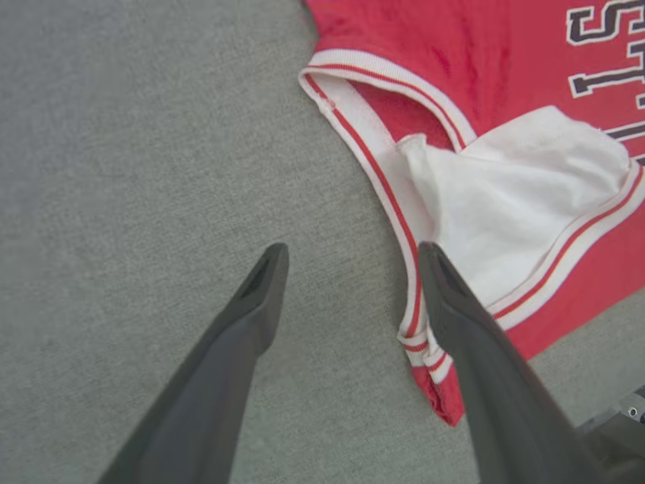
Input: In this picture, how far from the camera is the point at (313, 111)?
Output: Looks like 0.169m.
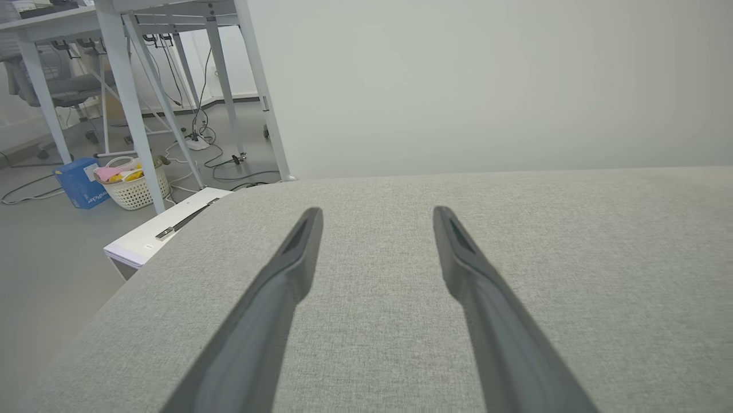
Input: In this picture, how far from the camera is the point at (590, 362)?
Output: Looks like 0.187m.
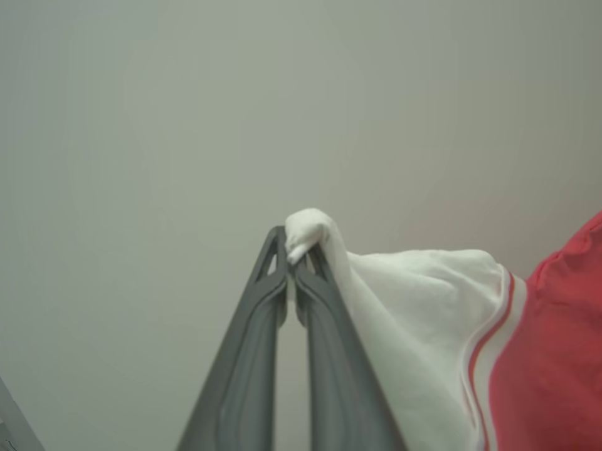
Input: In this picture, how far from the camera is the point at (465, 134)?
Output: Looks like 0.373m.
